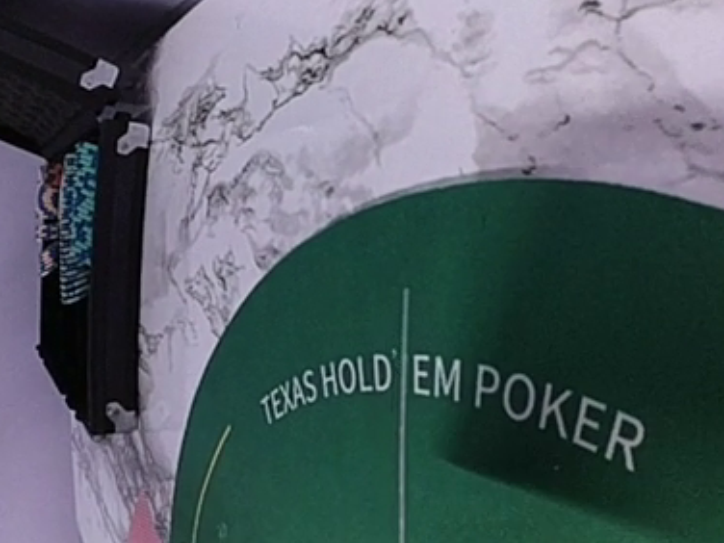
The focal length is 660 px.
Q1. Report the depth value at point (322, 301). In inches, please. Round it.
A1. 9 in

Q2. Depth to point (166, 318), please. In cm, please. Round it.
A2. 36 cm

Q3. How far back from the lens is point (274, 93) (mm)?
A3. 261 mm

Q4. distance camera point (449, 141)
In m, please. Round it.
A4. 0.17 m

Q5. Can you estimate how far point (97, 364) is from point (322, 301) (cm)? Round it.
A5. 25 cm

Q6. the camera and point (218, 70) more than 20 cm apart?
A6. Yes

